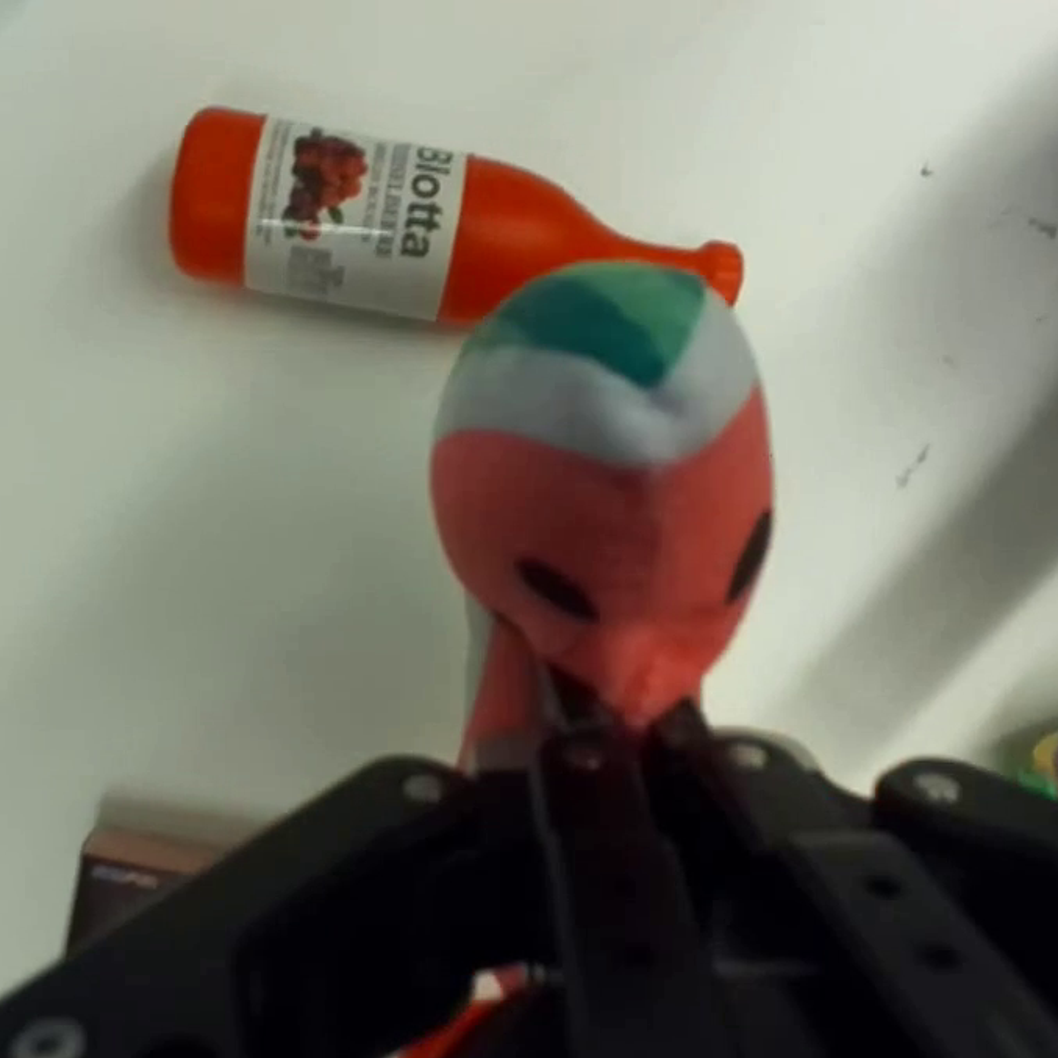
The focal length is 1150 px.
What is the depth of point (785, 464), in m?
0.250
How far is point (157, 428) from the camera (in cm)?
24.3
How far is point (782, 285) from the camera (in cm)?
24.7
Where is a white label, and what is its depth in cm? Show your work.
Pixel: (357, 197)
Edge pixels: (251, 201), (452, 238)
Span in pixels = √((452 - 251)² + (238 - 201)²) = 204 px
Real span ≈ 3.8 cm
Depth = focal length × real span / span in pixels = 1150 × 3.8 / 204 = 21.4 cm
